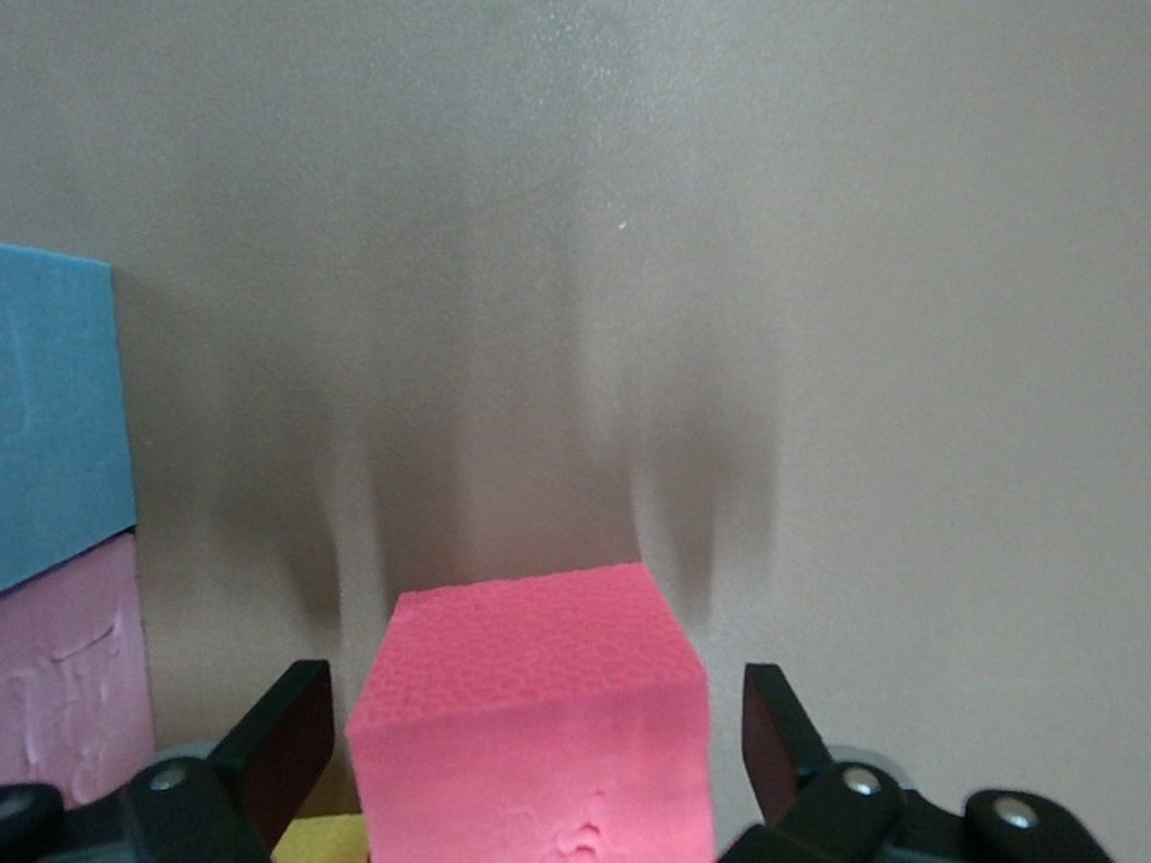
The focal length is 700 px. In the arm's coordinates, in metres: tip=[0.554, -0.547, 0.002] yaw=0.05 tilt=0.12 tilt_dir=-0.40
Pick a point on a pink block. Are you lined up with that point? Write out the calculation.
Pink block: at (526, 720)
Spot straight below the gripper: (537, 702)
Gap right in the image ≈ -0.003 m
Gap up in the image ≈ 0.025 m (measured in the arm's xy plane; from this camera angle, the point appears below the landing spot)
Image right, in the arm's axes = (cos(yaw), sin(yaw)) = (cos(0.05), sin(0.05)) = (0.999, 0.050)
Image up, in the arm's axes = (-sin(yaw), cos(yaw)) = (-0.050, 0.999)
Move = gap right * image right + gap up * image up = -0.003 * (0.999, 0.050) + 0.025 * (-0.050, 0.999) = (-0.004, 0.025) m
New position = tip + move = (0.554, -0.547) + (-0.004, 0.025) = (0.550, -0.522) m
Length of the move = sqrt((-0.004)^2 + 0.025^2) = 0.025 m
Lined up (within 0.02 m)? 0.025 >= 0.02, so no
